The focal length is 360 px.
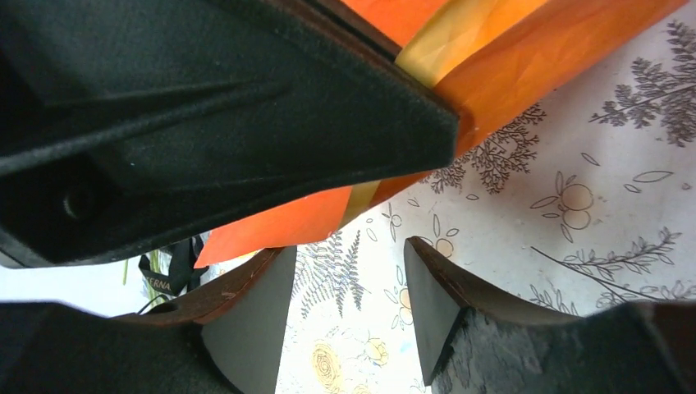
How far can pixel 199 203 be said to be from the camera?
70 millimetres

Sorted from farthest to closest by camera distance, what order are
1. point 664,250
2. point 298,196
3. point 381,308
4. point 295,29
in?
point 381,308 → point 664,250 → point 298,196 → point 295,29

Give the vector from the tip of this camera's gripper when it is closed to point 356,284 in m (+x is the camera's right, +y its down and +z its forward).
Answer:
(0.004, 0.032, 0.066)

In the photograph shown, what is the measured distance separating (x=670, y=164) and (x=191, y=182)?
13.5cm

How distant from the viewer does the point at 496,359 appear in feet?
0.190

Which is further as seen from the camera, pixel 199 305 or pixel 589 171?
pixel 589 171

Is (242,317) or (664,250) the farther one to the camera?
(664,250)

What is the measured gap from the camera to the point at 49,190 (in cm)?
6.1

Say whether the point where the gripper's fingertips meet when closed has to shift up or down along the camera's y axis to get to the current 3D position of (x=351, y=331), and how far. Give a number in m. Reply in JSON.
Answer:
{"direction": "down", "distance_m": 0.063}

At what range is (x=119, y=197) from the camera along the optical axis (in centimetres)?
7.2

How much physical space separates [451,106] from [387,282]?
0.145 meters

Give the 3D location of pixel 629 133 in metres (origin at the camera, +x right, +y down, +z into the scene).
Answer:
(0.091, -0.022, 0.115)

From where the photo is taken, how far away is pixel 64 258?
0.064 meters

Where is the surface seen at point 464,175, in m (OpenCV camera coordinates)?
(0.051, -0.012, 0.159)

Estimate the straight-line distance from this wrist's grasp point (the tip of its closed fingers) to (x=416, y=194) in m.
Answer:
0.050

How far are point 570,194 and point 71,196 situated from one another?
14.6cm

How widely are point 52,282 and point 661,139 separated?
0.744 metres

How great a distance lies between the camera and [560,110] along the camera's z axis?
12.9 cm

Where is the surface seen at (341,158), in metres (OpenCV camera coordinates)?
(-0.002, -0.008, 0.069)

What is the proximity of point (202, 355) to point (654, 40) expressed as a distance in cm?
15.0

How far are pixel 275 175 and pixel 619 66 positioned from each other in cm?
11.9

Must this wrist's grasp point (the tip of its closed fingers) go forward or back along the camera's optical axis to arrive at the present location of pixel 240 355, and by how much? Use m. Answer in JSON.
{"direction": "back", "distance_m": 0.069}

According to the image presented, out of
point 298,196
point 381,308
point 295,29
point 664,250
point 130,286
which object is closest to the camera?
point 295,29

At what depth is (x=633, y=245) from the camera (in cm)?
11.5

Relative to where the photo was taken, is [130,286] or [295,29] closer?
[295,29]

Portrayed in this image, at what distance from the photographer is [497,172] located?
0.148 m

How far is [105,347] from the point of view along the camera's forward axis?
0.138 feet
